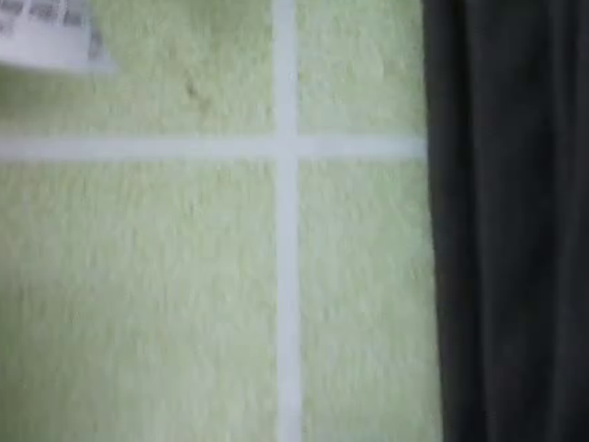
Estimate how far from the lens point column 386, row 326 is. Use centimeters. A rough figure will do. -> 15 centimeters
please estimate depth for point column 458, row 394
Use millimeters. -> 146 millimeters
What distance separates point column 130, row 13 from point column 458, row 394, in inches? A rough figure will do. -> 2 inches
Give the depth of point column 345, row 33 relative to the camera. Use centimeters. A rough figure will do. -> 15 centimeters
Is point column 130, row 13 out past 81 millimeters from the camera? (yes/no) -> Yes
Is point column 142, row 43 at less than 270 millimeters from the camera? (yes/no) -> Yes
